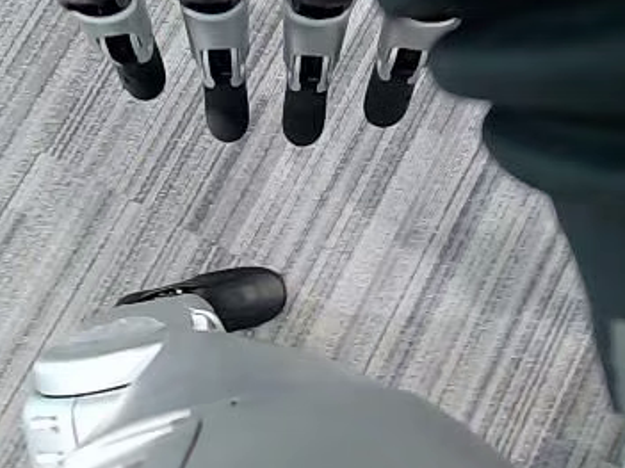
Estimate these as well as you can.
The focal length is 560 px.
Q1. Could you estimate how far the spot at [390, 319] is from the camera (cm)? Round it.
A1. 54 centimeters

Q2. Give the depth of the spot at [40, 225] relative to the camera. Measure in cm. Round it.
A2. 51 centimeters

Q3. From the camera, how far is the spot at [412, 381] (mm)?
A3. 533 millimeters

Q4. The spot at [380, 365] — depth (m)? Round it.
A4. 0.53 meters

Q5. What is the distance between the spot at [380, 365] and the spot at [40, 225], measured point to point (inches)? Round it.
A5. 14 inches

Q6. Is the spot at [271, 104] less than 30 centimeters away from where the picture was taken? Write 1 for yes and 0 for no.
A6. 0

